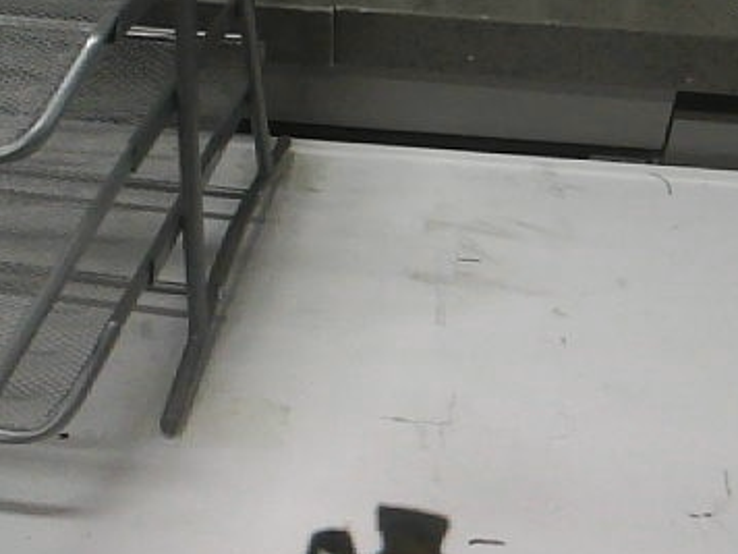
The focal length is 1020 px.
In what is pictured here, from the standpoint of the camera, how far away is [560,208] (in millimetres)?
655

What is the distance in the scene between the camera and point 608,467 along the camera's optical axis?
0.47 m

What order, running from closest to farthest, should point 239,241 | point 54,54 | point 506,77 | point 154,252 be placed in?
point 54,54, point 154,252, point 239,241, point 506,77

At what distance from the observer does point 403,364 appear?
52.5cm

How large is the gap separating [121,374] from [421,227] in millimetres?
215

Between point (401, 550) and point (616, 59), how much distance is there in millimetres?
584

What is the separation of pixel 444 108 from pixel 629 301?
19.9 cm

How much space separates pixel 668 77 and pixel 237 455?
372 mm

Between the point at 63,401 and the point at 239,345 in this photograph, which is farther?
the point at 239,345

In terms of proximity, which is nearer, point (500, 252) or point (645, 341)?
point (645, 341)

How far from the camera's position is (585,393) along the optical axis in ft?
1.67

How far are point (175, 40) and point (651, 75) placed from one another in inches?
12.79

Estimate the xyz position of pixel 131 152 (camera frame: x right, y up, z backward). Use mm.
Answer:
(-96, 50, -415)

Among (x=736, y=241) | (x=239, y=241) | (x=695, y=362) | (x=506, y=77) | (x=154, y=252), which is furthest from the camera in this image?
(x=506, y=77)

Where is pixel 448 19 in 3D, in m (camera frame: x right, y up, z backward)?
(0.050, 0.160, -0.648)

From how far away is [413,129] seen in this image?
2.321ft

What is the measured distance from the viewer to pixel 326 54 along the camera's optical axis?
67.0 cm

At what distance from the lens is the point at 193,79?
0.46 metres

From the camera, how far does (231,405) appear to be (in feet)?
1.62

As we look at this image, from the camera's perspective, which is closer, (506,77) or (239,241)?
(239,241)

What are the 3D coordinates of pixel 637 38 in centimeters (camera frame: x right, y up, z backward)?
(16.5, 14.6, -63.9)

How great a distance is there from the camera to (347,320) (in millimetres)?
553

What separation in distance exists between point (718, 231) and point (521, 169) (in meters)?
0.13
